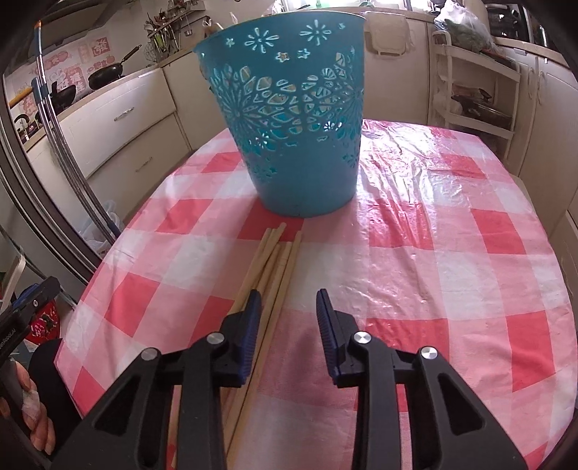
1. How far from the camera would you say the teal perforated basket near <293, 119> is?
Its depth is about 12.2 centimetres.
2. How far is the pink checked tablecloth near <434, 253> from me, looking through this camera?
Depth: 14.3 centimetres.
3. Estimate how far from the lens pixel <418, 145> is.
It's roughly 24.9 centimetres from the lens.
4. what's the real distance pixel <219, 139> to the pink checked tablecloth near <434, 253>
It comes to 38.0 centimetres.
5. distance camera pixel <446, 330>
Approximately 10.3 centimetres.
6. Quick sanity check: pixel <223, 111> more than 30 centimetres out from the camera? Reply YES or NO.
NO
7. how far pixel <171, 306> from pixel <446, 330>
Approximately 19.6 centimetres.
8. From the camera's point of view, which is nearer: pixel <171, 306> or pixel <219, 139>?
Pixel <171, 306> is closer to the camera.
